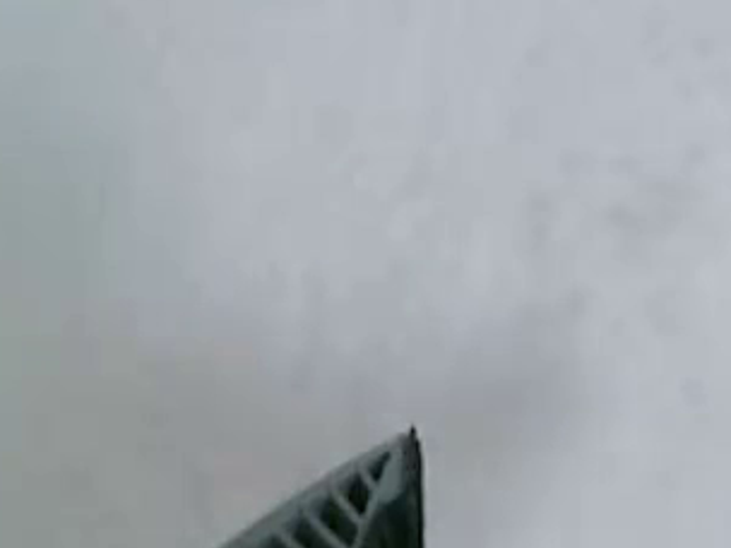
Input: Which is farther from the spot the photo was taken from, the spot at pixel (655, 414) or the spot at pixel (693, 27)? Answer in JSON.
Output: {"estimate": "spot at pixel (693, 27)"}
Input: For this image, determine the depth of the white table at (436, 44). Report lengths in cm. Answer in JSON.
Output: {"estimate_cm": 22.9}
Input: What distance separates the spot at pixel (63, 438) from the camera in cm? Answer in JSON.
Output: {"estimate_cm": 21.0}
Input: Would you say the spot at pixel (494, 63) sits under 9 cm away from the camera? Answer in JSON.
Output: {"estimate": false}
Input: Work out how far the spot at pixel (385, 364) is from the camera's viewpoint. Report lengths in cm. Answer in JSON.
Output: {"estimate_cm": 20.3}
